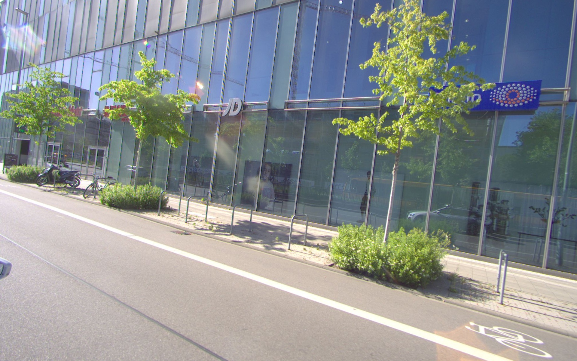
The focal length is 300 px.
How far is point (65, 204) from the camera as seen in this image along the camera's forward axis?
34.9 ft

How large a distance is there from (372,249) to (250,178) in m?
9.67

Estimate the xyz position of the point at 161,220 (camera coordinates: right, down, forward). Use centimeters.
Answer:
(-419, 101, 968)

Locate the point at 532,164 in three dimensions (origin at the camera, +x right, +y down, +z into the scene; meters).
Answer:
(6.88, -0.67, 8.42)

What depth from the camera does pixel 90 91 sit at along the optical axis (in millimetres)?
21823

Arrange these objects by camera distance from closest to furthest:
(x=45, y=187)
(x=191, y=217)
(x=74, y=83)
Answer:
(x=191, y=217) < (x=45, y=187) < (x=74, y=83)

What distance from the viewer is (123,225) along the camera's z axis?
26.8 feet

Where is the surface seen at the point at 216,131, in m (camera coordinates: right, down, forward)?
(-3.62, -2.72, 14.63)

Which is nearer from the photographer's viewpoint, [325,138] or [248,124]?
[248,124]

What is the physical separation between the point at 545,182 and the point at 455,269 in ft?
12.1

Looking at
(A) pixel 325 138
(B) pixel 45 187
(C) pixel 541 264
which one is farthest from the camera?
(A) pixel 325 138

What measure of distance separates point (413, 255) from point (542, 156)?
648cm

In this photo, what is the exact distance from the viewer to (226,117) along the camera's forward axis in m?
14.4

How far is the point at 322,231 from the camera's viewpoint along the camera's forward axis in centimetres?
1118

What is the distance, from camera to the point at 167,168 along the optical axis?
1865 cm

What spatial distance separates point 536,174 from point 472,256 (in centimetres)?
283

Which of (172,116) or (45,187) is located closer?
(172,116)

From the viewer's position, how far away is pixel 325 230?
36.9ft

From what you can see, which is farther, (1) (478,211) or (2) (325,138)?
(2) (325,138)

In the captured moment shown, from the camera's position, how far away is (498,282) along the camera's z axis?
22.3 ft

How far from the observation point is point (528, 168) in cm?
848

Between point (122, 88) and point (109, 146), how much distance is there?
36.5ft

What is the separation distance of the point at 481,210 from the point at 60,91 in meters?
21.7
